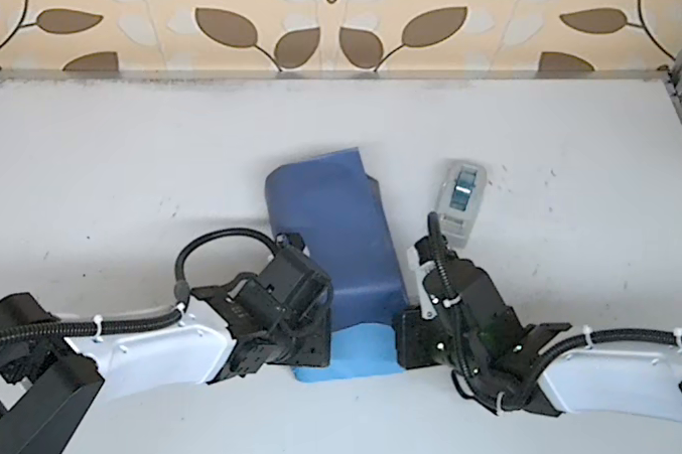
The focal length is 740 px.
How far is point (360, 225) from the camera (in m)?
0.967
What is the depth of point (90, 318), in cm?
51.6
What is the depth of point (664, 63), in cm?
124.8
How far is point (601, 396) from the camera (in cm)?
60.1
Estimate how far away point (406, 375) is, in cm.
90.8
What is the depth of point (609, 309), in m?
0.962
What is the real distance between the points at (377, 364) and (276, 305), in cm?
26.6
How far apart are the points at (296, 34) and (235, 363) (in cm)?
66.3
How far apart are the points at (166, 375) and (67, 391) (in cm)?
13.2
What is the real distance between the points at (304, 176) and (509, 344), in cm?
37.4
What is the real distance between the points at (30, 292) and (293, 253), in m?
0.276
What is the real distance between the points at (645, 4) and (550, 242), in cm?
42.1
